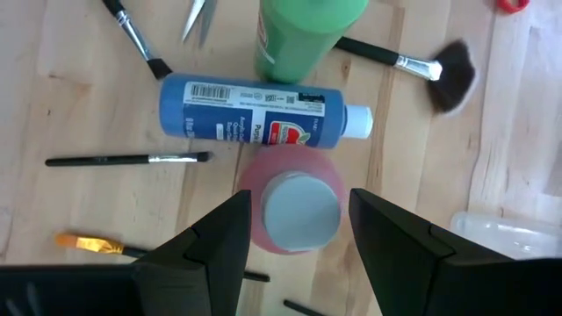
Suppose a toss meant for the dark-handled brush @ (127, 160) hit the white cap @ (300, 211) instead. Did it go wide to the right or left of the target, as seen by the camera? right
Considering only the fan-headed brush @ (413, 63) and the white cap @ (300, 211), is the white cap @ (300, 211) in the foreground or the background? the foreground
If you rotated this photo by 180 degrees, would the fan-headed brush @ (413, 63) be the lower of the two, compared with the blue bottle @ (259, 112)? yes
Rotate this picture by 180°. Which side is the blue bottle @ (259, 112) on relative to the dark-handled brush @ (127, 160), right or left? left
If this image were projected onto a thin screen and watched from behind the screen, would the fan-headed brush @ (413, 63) appear to the left or right of the blue bottle @ (259, 112)? left
From the camera's view, which way should the gripper move to get away from the fan-headed brush @ (413, 63): left or right? left
